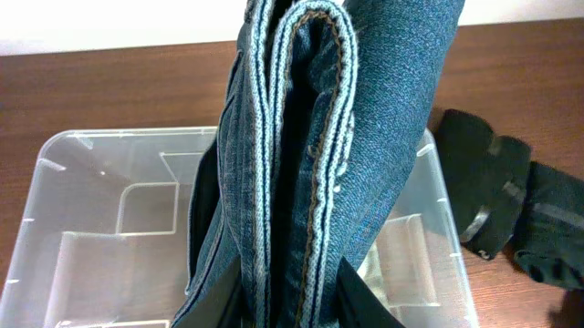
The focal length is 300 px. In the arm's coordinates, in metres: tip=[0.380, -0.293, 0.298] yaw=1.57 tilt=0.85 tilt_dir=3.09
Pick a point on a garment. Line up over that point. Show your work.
Garment: pixel (548, 238)
Spot straight below the gripper: (289, 269)
Error right in the picture ≈ 0.337 m
Error up in the picture ≈ 0.053 m
Picture right, in the arm's axes = (cos(yaw), sin(yaw)) = (cos(1.57), sin(1.57)) = (0.001, 1.000)
Picture up, in the arm's axes = (-sin(yaw), cos(yaw)) = (-1.000, 0.001)
Move = error right * picture right + error up * picture up = 0.337 * (0.001, 1.000) + 0.053 * (-1.000, 0.001) = (-0.053, 0.337) m
Goal = tip + move = (0.380, -0.293) + (-0.053, 0.337) = (0.327, 0.044) m
Length of the move = sqrt((-0.053)^2 + 0.337^2) = 0.341 m
Lined up to begin with (within 0.02 m)? 0.341 >= 0.02, so no
